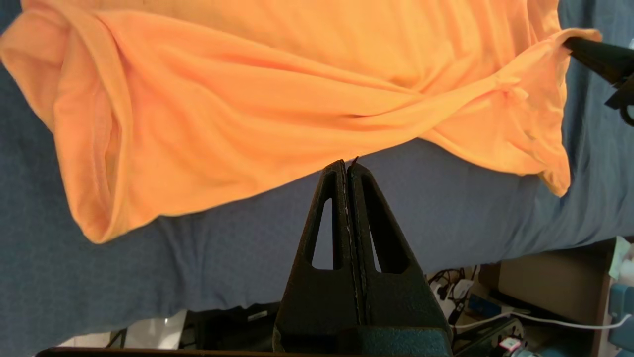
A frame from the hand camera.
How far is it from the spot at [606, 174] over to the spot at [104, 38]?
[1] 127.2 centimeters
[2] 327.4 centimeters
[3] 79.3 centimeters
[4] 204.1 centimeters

3

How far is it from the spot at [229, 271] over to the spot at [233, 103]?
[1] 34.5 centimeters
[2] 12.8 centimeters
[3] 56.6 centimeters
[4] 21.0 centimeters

2

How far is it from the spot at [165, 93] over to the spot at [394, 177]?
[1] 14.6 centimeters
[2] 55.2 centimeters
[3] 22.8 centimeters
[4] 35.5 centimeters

3

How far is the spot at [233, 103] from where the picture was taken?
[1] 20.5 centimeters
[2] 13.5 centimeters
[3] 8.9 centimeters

1

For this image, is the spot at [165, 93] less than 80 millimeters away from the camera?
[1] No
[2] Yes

1

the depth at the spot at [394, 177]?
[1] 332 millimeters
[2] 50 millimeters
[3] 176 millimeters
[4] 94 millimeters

1

